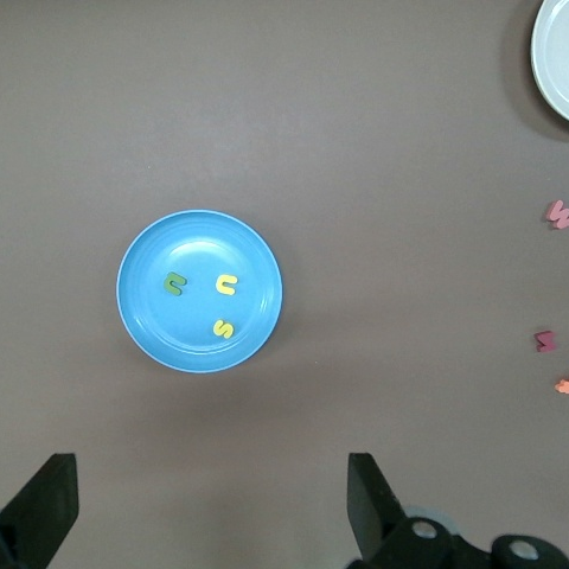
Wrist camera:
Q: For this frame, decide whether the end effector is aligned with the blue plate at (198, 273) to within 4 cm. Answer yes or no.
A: No.
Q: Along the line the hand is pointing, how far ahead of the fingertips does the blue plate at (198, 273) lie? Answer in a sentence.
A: Along the gripper's pointing direction, the blue plate at (198, 273) lies ahead of the fingertips by 40.7 cm.
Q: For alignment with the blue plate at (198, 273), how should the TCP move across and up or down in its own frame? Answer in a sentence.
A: To line the gripper up with the blue plate at (198, 273) in its own frame, it should move 4.5 cm left and 4.7 cm up.
